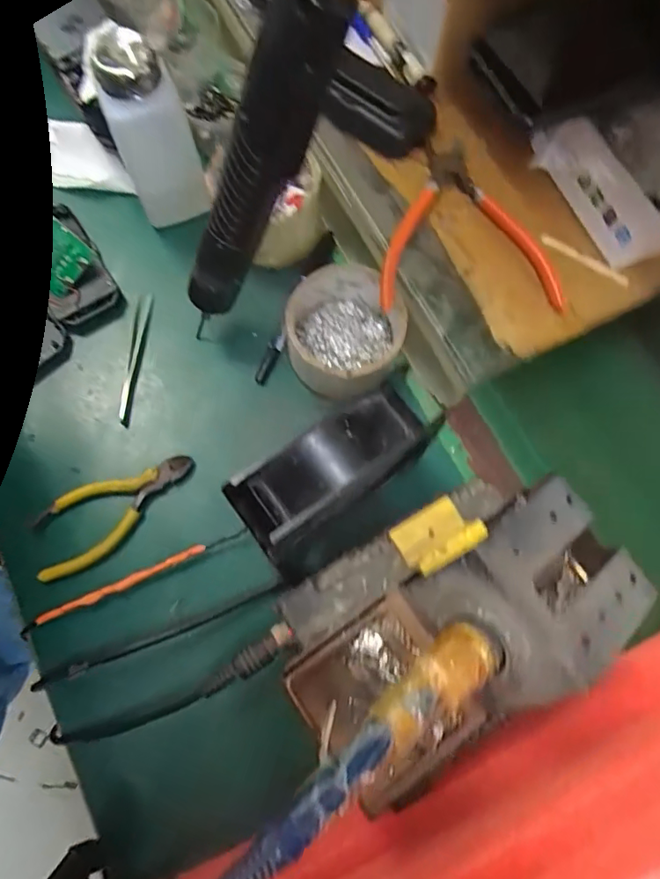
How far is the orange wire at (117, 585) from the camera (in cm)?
35.9
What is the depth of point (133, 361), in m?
0.413
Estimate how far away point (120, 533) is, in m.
0.376
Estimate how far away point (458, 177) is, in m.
0.373
